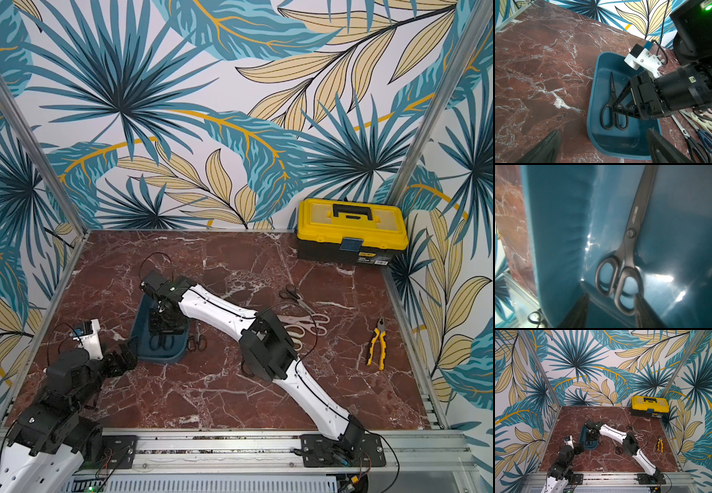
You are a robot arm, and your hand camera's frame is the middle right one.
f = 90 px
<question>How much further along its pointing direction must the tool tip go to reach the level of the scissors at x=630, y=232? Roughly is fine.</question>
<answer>3 centimeters</answer>
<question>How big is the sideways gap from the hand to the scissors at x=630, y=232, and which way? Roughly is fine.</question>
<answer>right by 2 centimeters</answer>
